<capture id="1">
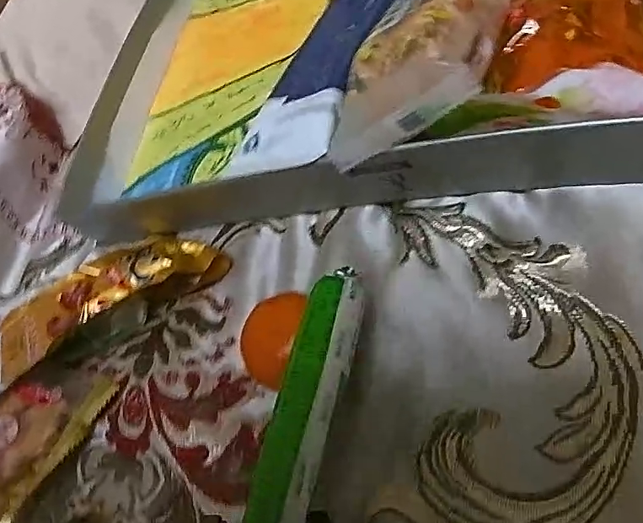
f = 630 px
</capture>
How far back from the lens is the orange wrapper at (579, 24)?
roughly 0.210 m
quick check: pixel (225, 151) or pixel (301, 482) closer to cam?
pixel (301, 482)
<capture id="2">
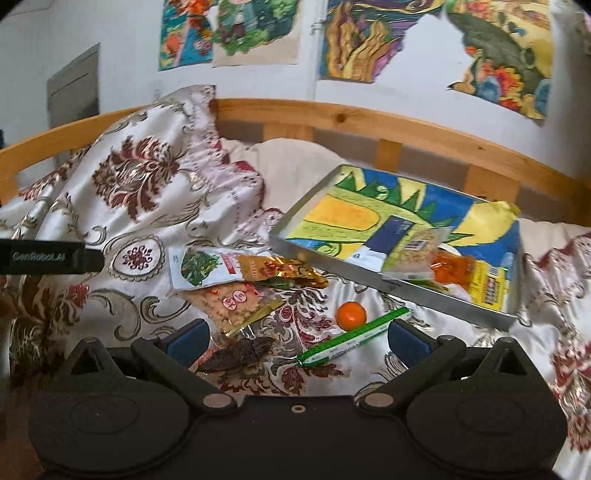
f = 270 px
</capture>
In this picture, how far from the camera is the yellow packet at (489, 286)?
roughly 0.298 m
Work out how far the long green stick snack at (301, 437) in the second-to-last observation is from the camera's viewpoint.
roughly 0.138 m
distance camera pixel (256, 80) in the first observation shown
roughly 0.323 m
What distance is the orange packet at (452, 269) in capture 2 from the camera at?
roughly 0.327 m
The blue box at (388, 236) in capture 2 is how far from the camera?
roughly 0.379 m
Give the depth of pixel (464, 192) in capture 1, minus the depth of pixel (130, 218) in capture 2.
-0.160 m
